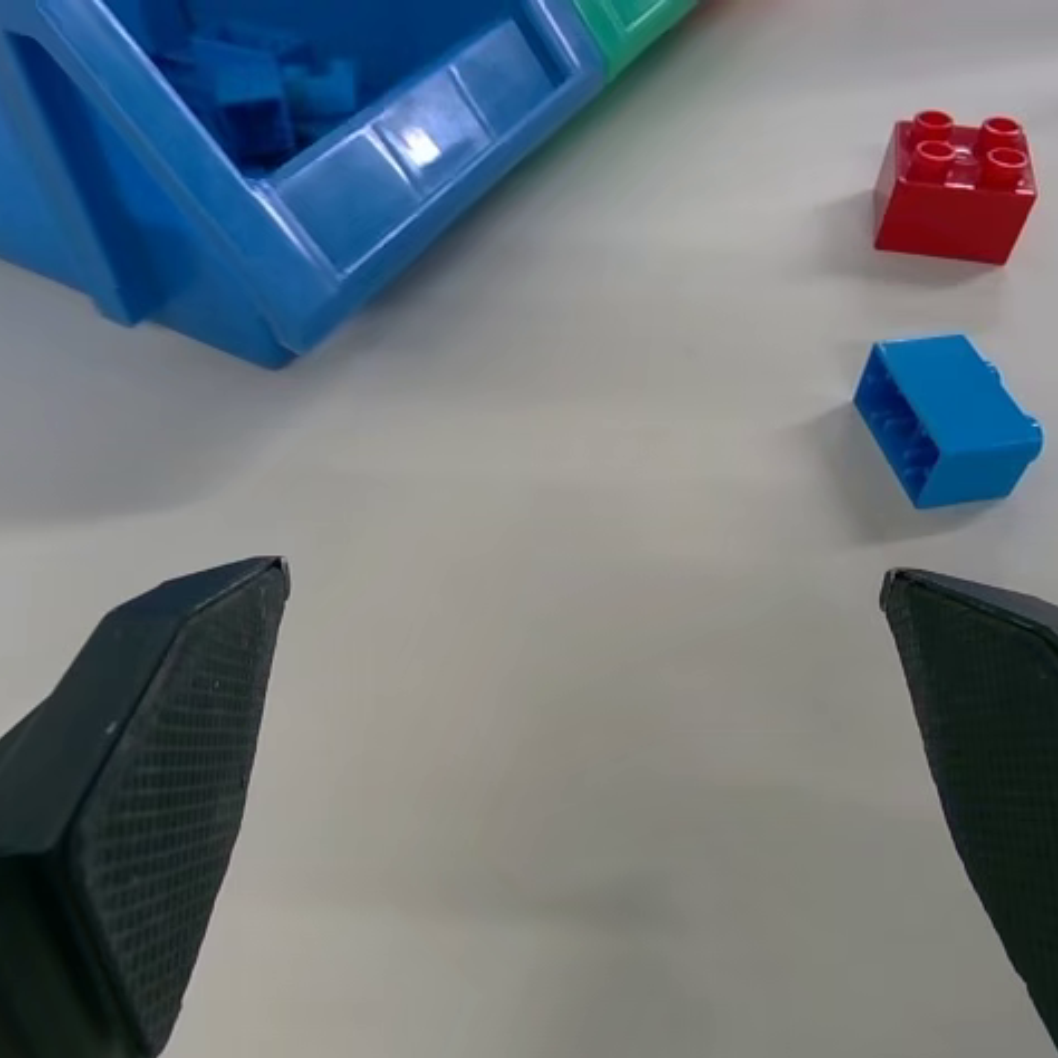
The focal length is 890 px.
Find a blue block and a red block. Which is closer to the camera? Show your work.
Blue block: pixel (951, 429), depth ≈ 16.0 cm
Red block: pixel (956, 190), depth ≈ 20.8 cm
Compare the depths: 16.0 < 20.8
Closer: blue block
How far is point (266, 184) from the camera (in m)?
0.161
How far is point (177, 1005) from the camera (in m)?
0.070
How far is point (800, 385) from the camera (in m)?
0.189
